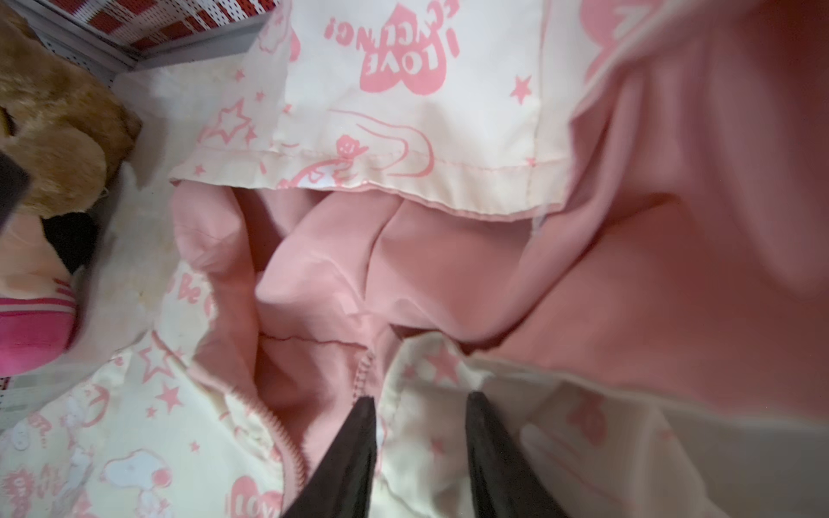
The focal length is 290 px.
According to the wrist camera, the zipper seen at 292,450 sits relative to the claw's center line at 39 millimeters down.
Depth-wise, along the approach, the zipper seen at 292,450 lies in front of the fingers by 14 millimeters.
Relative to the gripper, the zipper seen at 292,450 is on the left.
